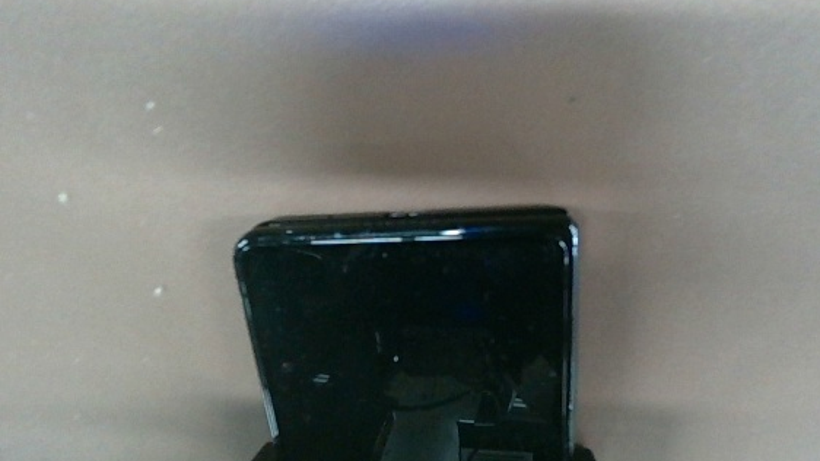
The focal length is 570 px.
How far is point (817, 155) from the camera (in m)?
0.115
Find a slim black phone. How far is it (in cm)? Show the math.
Position in the image: (390, 320)
Opposite edges: (269, 416), (572, 403)
Size in pixels = sqrt((572 - 269)**2 + (416 - 403)**2) = 303 px
Real size ~ 7.1 cm
Depth = focal length * real size / size in pixels = 570 * 7.1 / 303 = 13.4 cm
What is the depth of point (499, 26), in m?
0.107
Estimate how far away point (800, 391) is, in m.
0.138
